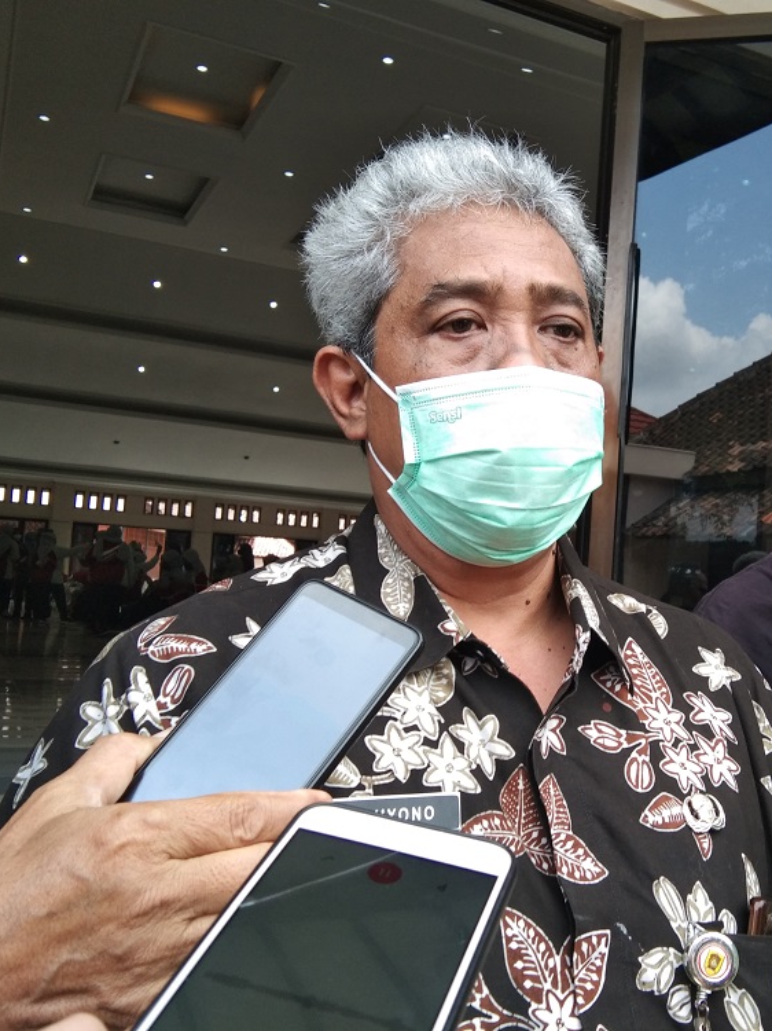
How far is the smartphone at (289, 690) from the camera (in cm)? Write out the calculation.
Opposite edges: (334, 586), (144, 801)
True size across the view ≈ 14.4 cm
Size in the image = √((334 − 144)² + (801 − 586)²) = 287 px
Focal length ≈ 1230 px
Depth = focal length × true size / size in the image = 1230 × 14.4 / 287 = 61.7 cm
